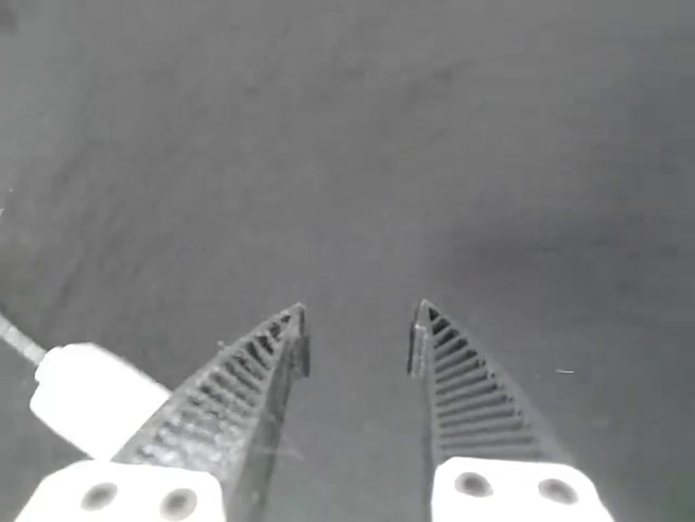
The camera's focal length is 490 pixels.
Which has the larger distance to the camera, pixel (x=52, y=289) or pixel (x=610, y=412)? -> pixel (x=52, y=289)
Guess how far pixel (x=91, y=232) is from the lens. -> ~22.3 centimetres
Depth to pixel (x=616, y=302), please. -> ~19.5 centimetres
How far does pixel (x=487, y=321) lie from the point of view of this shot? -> ~19.9 centimetres
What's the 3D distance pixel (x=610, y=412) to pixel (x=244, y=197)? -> ~17.1 centimetres
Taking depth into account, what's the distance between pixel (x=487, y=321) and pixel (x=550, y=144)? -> ~7.9 centimetres
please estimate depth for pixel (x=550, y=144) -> ~20.7 centimetres
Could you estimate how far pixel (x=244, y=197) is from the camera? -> ~21.8 centimetres
